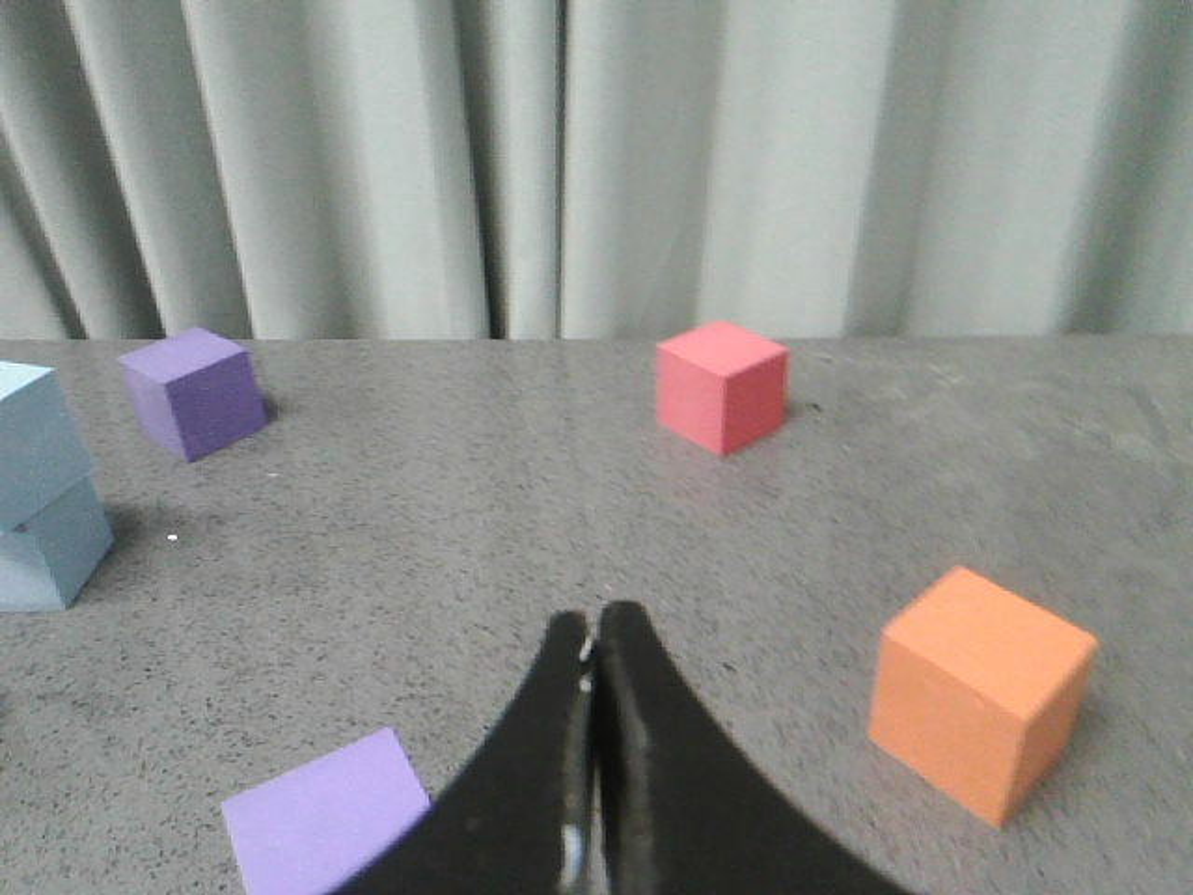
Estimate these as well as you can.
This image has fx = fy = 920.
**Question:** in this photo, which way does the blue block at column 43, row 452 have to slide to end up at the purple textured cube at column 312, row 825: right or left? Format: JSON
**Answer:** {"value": "right"}

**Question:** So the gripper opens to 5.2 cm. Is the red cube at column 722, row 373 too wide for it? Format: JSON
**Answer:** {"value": true}

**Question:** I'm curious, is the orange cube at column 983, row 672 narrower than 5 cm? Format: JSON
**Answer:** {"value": false}

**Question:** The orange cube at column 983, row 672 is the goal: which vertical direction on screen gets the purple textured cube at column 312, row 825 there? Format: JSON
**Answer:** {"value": "up"}

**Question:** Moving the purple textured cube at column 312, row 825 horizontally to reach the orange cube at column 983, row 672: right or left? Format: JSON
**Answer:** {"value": "right"}

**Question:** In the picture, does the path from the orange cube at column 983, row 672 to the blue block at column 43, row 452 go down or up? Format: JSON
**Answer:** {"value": "up"}

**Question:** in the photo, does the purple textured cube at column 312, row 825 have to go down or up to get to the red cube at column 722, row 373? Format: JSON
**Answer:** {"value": "up"}

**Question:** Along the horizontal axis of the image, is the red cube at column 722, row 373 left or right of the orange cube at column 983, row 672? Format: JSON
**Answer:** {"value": "left"}

